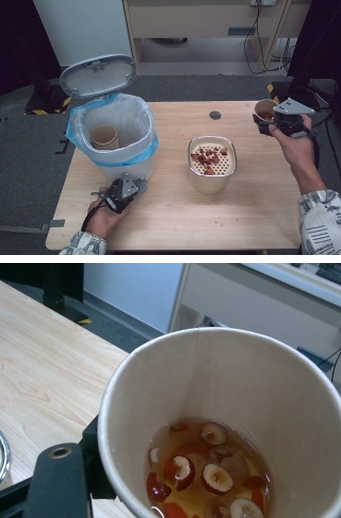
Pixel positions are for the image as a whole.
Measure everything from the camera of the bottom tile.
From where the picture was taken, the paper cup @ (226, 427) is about 5.3 inches away.
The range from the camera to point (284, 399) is 3.7 inches.
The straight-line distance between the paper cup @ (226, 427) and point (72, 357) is 15.1 inches.
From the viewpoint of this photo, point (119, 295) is 66.8 inches away.
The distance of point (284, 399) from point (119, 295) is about 70.6 inches.
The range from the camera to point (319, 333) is 45.8 inches.
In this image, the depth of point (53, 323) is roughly 19.9 inches.
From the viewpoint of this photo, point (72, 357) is 17.4 inches away.
